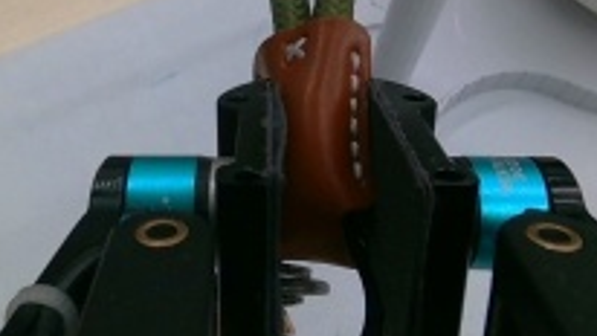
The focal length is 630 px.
Prompt: Between the point at <554, 1> and the keychain located at <317, 120>, which is at greater depth?
Response: The point at <554, 1>.

Prompt: Could you check if the point at <572, 308> is closer to the camera than 0.04 metres? True or false?
Response: False.

Prompt: 0.035 metres — is the point at <244, 299> closer than that to the camera? True or false?
Response: False.

Prompt: At what distance from the camera does the point at <134, 114> appear?
Response: 0.289 metres.

